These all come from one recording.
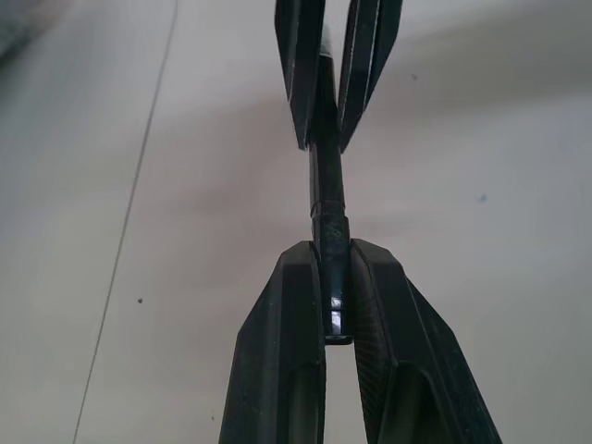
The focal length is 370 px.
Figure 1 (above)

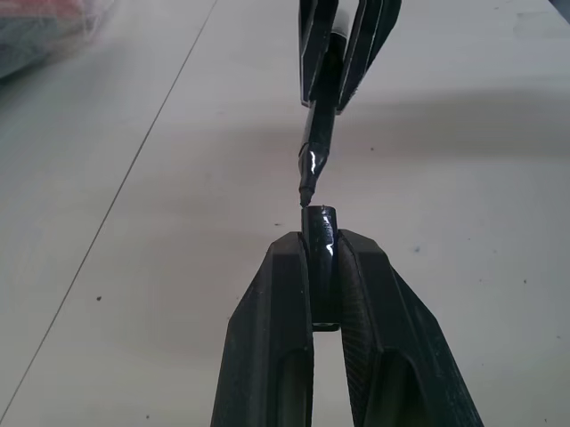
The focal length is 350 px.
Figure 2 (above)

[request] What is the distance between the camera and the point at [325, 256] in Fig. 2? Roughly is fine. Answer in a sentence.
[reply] The point at [325, 256] in Fig. 2 sits 9 cm from the camera.
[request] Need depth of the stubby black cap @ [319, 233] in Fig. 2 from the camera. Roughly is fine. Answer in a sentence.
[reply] Along the camera's viewing axis, the stubby black cap @ [319, 233] in Fig. 2 is 9 cm out.
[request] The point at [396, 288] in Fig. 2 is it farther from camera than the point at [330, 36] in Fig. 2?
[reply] nope
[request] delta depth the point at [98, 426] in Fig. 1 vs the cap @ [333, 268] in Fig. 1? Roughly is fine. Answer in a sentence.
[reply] The depth offset of the point at [98, 426] in Fig. 1 relative to the cap @ [333, 268] in Fig. 1 is 8 cm.
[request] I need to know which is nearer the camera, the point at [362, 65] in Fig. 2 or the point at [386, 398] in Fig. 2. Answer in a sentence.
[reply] From the camera's viewpoint, the closer of the point at [362, 65] in Fig. 2 and the point at [386, 398] in Fig. 2 is the point at [386, 398] in Fig. 2.
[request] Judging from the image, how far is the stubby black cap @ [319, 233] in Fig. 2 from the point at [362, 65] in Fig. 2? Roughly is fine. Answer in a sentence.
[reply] The stubby black cap @ [319, 233] in Fig. 2 and the point at [362, 65] in Fig. 2 sit about 6 cm from each other.
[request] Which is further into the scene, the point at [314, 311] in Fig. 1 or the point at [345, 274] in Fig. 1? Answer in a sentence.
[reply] Of the point at [314, 311] in Fig. 1 and the point at [345, 274] in Fig. 1, the more distant from the viewpoint is the point at [345, 274] in Fig. 1.
